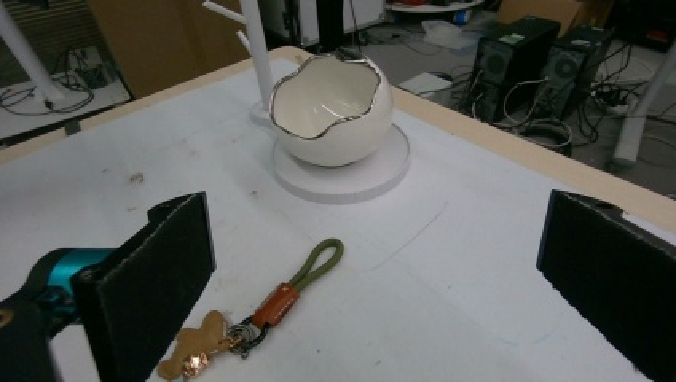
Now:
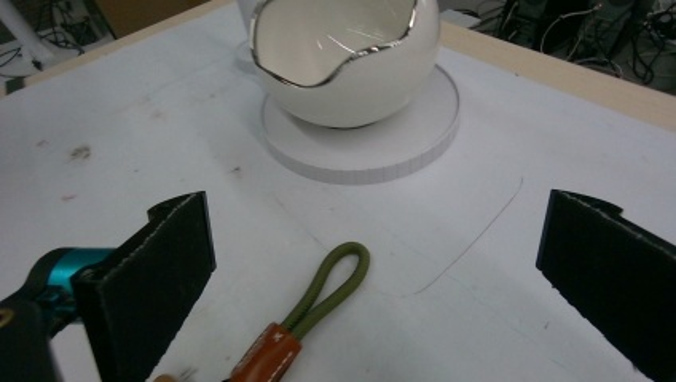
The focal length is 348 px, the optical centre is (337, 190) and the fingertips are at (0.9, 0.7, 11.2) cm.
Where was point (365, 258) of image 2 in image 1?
[341, 248]
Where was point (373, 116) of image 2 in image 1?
[350, 159]
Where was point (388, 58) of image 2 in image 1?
[359, 122]
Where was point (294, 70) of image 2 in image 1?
[298, 127]
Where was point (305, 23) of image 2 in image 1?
[306, 95]
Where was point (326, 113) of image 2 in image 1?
[318, 156]
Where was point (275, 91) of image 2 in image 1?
[283, 140]
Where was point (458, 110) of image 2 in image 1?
[408, 157]
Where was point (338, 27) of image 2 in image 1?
[329, 99]
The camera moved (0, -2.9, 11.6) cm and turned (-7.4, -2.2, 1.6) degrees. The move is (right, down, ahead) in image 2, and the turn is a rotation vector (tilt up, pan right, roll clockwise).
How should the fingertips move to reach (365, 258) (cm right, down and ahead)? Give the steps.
Same point in image 1: (341, 248)
Lens distortion: small
Corrected for the turn = (341, 248) rotated by (7.4, 2.2, -1.6) degrees = (355, 202)
Disparity in y = 202 - 258 = -56 px
Pixels from centre = 202 - 190 = 12 px
Depth = (focal length * move down - pixels from centre * move ahead) / disparity = (348 * (-2.9) - 12 * 11.6) / (-56) = (-1009.2 - 139.2) / (-56) = -1148.4 / (-56) = 20.5 cm
Right of the camera = (x - centre x) * depth / focal length = (365 - 337) * 20.5 / 348 = 1.6 cm
Down from the camera = (y - centre y) * depth / focal length = (258 - 190) * 20.5 / 348 = 4.0 cm
From the fingertips = (right, down, depth) - fingertips = (1.6, 4.0, 20.5) - (0.9, 0.7, 11.2) = (0.7, 3.3, 9.3) cm
Between the fingers? no
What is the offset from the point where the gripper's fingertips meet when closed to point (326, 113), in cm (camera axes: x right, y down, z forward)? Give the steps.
Same point in image 1: (318, 156)
Lens distortion: small
Corrected for the turn = (318, 156) rotated by (7.4, 2.2, -1.6) degrees = (330, 110)
Disparity in x = 330 - 326 = 4 px, too small to triangulate
Estimated depth ~ 22.9 cm
Right of the camera = (x - centre x) * depth / focal length = (326 - 337) * 22.9 / 348 = -0.7 cm
Down from the camera = (y - centre y) * depth / focal length = (113 - 190) * 22.9 / 348 = -5.1 cm
From the fingertips = (right, down, depth) - fingertips = (-0.7, -5.1, 22.9) - (0.9, 0.7, 11.2) = (-1.6, -5.8, 11.7) cm
Between the fingers? no
